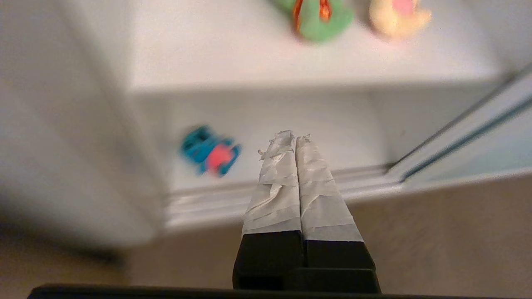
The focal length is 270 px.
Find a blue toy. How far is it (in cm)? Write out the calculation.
Position in the image: (210, 150)
Edges: (183, 140), (233, 164)
Span in pixels = √((233 - 183)² + (164 - 140)²) = 55 px
Actual span ≈ 15.8 cm
Depth = focal length × actual span / span in pixels = 270 × 15.8 / 55 = 77.6 cm
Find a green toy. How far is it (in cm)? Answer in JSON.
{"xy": [319, 18], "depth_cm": 45.2}
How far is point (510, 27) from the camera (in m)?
0.556
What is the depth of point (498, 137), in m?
0.626
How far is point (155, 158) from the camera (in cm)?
62.0
